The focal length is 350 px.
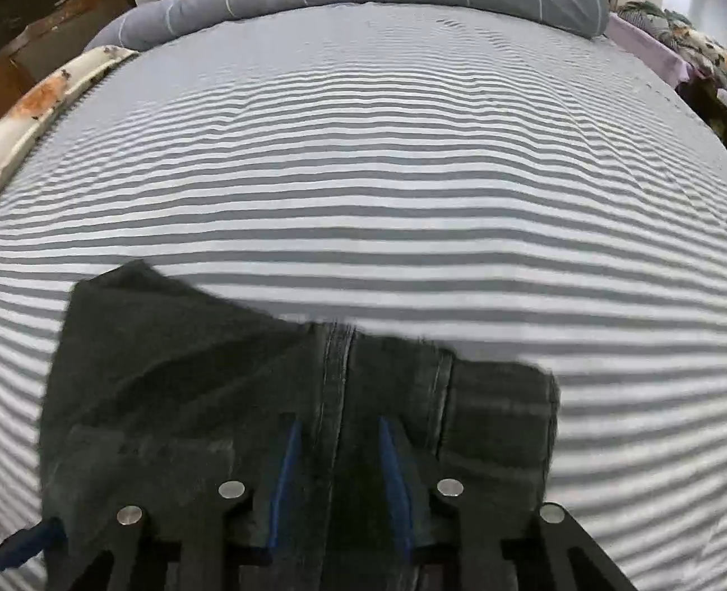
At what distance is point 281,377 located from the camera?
0.458ft

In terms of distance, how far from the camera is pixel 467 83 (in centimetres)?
32.5

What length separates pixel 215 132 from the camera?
295 millimetres

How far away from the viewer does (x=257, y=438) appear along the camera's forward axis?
5.17 inches

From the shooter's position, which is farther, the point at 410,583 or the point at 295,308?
the point at 295,308

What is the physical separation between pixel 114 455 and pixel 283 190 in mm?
203

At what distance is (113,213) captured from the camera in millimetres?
247

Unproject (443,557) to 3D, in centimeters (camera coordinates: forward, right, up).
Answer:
(5.7, 1.8, -5.5)

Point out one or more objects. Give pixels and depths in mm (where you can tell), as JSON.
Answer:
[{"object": "floral pillow", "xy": [15, 122]}, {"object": "pants", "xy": [172, 359], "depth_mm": 149}]

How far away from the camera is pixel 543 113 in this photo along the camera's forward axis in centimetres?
29.5

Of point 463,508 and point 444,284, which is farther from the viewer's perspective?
point 444,284

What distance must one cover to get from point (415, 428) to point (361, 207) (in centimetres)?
15.1

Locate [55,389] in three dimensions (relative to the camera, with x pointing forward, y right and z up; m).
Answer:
(0.154, -0.203, -0.055)

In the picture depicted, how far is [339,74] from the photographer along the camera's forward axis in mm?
344

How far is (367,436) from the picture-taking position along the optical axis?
0.406ft

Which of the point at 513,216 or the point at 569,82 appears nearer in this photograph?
the point at 513,216

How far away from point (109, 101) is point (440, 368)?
0.70 meters

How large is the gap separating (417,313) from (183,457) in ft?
0.46
